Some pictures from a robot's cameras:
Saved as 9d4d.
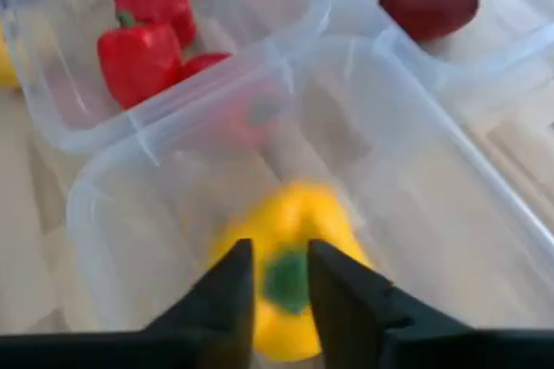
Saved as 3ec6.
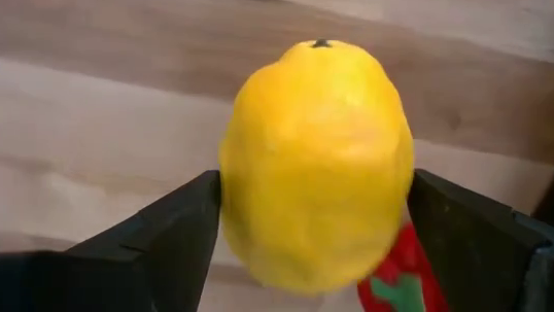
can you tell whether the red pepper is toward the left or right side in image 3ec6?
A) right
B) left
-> A) right
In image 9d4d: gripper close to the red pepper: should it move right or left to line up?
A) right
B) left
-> B) left
